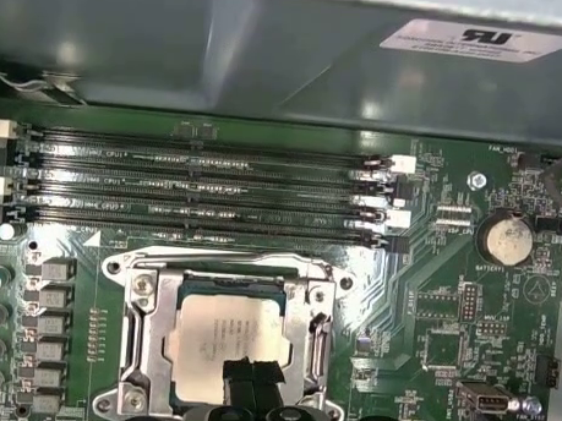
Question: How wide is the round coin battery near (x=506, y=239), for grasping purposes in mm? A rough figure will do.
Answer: 24 mm

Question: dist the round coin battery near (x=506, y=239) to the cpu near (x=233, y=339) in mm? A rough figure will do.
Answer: 121 mm

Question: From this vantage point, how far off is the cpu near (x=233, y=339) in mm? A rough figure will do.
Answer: 191 mm

